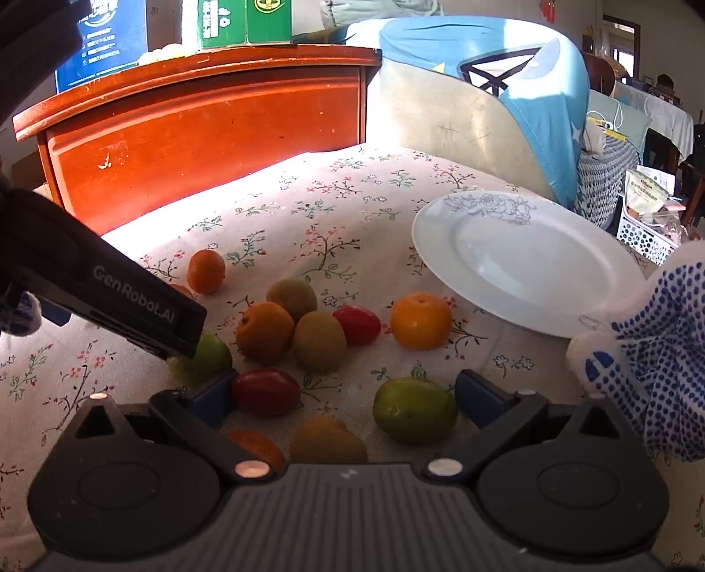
> Along the optical axis, what's the offset from the point at (x=391, y=404) to the point at (x=470, y=254), in mm?
110 millimeters.
> How far back from the lens is the point at (x=265, y=485), in mm?
52 millimeters.
> The point at (x=407, y=133) or the point at (x=487, y=288), farther from camera?
The point at (x=407, y=133).
> Camera distance of the point at (x=576, y=71), in mm?
226 millimeters.
> how far apart the point at (x=576, y=71) and the point at (x=265, y=485)
(in mm)
423 millimeters.
> What's the range from the camera to the point at (x=461, y=312), in mm?
195 millimeters.
> Find the real distance, not the image one, between the point at (x=391, y=404) and the point at (x=487, y=288). (in mm)
115 millimeters.
> Q: distance between the point at (x=407, y=133) and the point at (x=470, y=254), in mm?
293 millimeters.
